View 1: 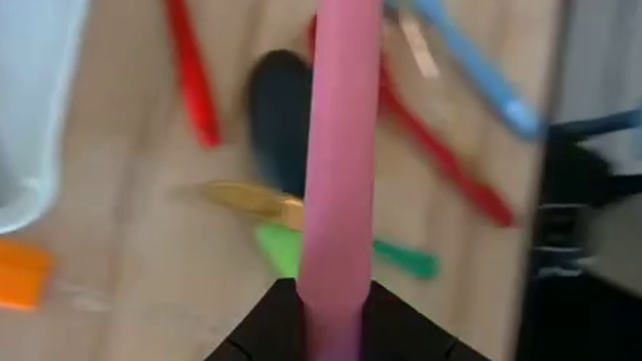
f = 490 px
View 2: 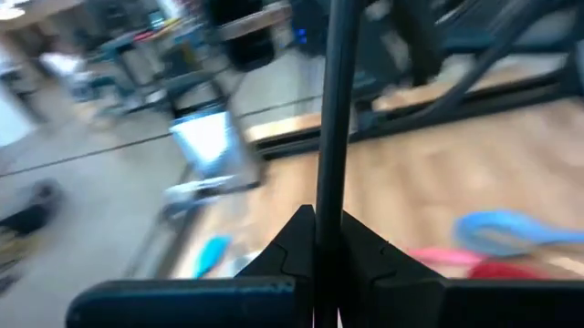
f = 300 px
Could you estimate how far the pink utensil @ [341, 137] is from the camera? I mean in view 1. 9.4 cm
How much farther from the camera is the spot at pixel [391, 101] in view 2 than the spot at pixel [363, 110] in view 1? 59.3 cm
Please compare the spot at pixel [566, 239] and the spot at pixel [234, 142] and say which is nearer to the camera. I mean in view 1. The spot at pixel [234, 142]
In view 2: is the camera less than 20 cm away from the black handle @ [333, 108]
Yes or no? Yes
